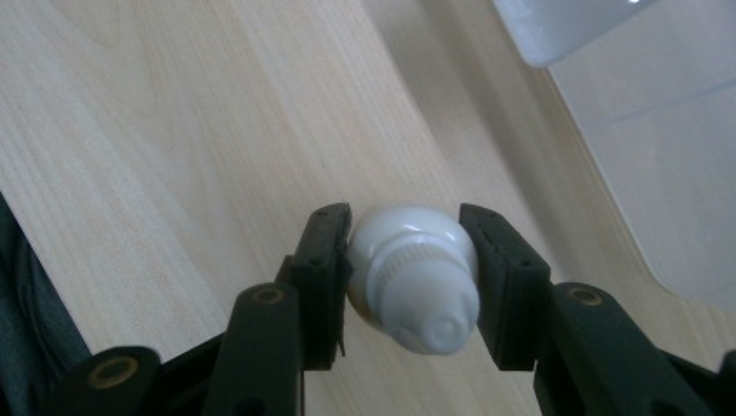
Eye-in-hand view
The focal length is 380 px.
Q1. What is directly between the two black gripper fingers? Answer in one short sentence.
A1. A white bottle with a ridged cap is between the two black gripper fingers.

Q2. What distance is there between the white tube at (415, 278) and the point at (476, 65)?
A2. 11.4 cm

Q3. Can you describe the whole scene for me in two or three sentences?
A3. Seen from above, a black two-fingered gripper is closed around a white bottle-like object with a ridged cap. Below it is a pale wood-grain surface, with clear plastic, tray-like items at the upper right. Some dark fabric shows at the lower left edge.

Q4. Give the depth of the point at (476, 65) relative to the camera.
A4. 15.3 cm

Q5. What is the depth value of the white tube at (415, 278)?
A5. 7.1 cm

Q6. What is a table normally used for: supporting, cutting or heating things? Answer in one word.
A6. Supporting

